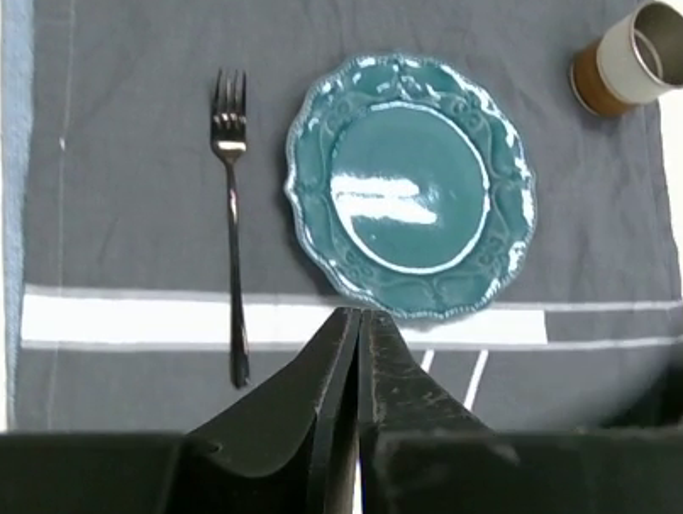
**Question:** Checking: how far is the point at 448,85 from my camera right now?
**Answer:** Depth: 518 millimetres.

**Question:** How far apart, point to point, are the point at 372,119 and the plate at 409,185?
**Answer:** Roughly 57 millimetres in a straight line.

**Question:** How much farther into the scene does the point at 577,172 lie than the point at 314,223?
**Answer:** By about 100 millimetres.

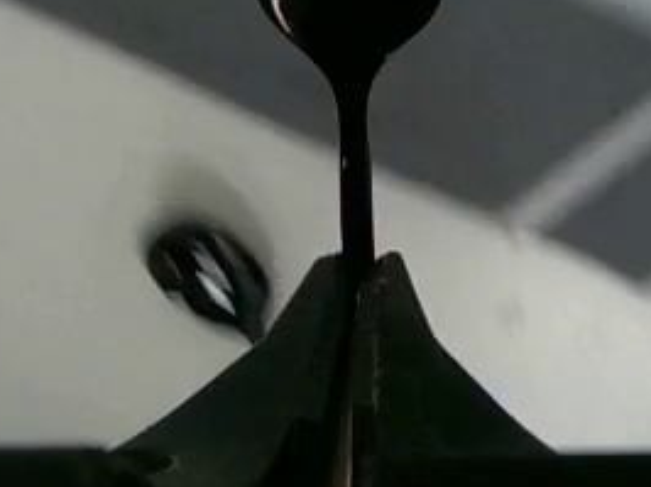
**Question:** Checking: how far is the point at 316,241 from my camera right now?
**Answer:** Depth: 332 millimetres.

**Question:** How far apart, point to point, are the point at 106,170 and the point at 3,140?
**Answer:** Roughly 42 millimetres in a straight line.

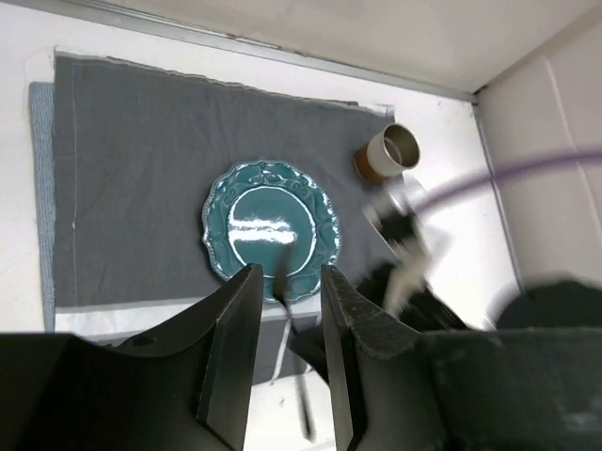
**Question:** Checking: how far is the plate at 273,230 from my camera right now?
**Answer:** Depth: 516 millimetres.

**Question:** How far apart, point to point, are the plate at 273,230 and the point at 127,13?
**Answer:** Roughly 358 millimetres in a straight line.

